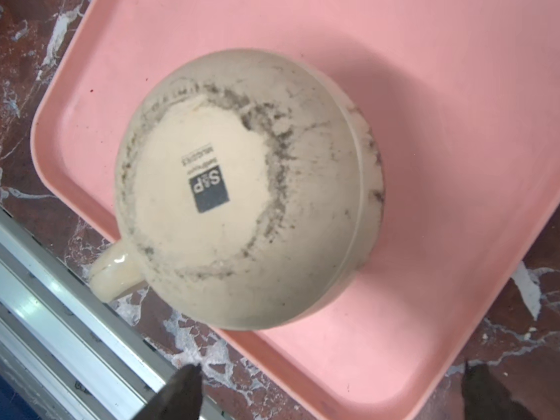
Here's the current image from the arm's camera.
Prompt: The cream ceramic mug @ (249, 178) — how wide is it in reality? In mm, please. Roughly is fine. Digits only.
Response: 87

